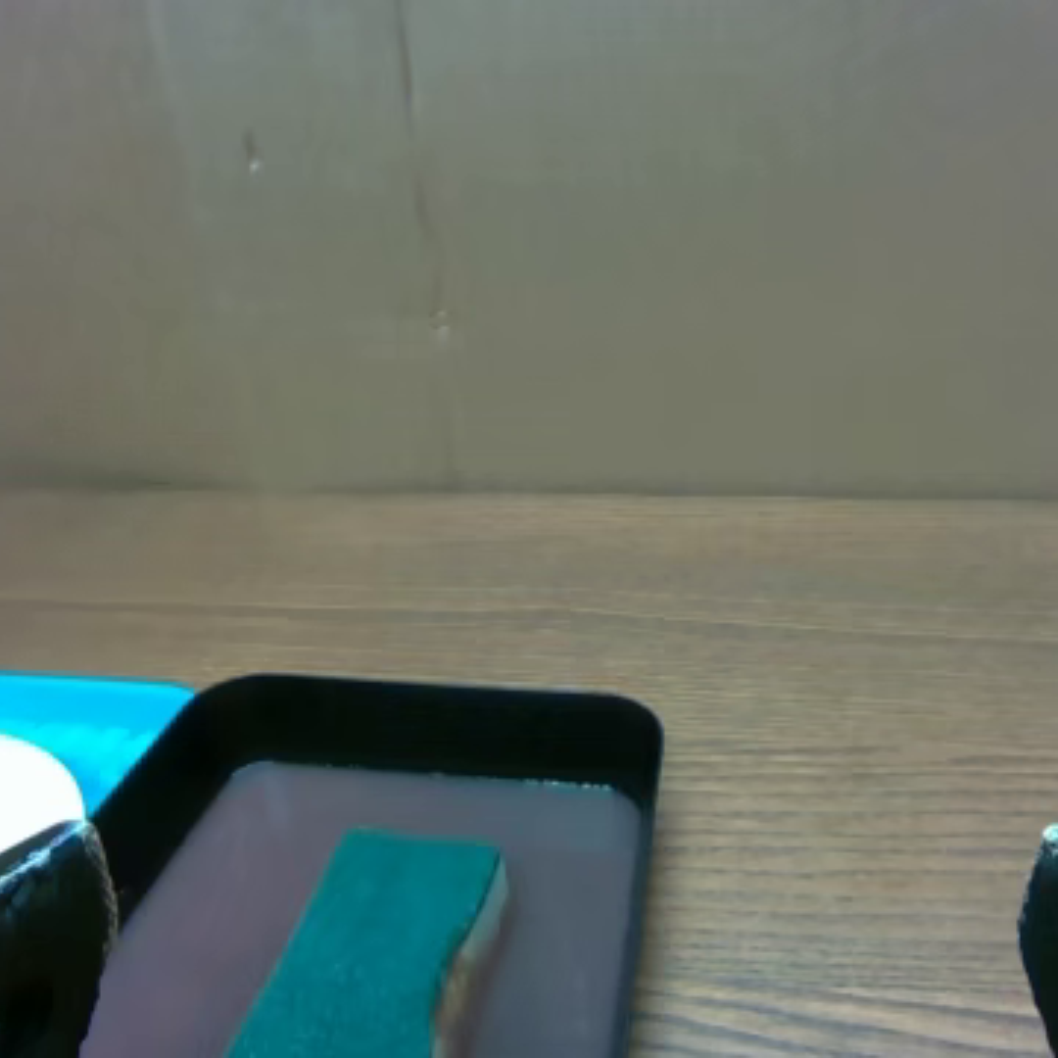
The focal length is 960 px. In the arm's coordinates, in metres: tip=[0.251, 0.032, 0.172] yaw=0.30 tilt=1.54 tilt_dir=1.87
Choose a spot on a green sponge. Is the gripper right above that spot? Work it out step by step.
Green sponge: pixel (365, 997)
Where the gripper would land: below the image
Offset right in the image ~ -0.061 m
Offset up in the image ~ 0.103 m
Image right, in the arm's axes = (cos(yaw), sin(yaw)) = (cos(0.30), sin(0.30)) = (0.955, 0.296)
Image up, in the arm's axes = (-sin(yaw), cos(yaw)) = (-0.296, 0.955)
Move = offset right * image right + offset up * image up = -0.061 * (0.955, 0.296) + 0.103 * (-0.296, 0.955) = (-0.089, 0.080) m
Goal = tip + move = (0.251, 0.032) + (-0.089, 0.080) = (0.162, 0.112) m
Distance to move = sqrt((-0.089)**2 + 0.080**2) = 0.120 m
Lined up (within 0.02 m)? 0.120 >= 0.02, so no
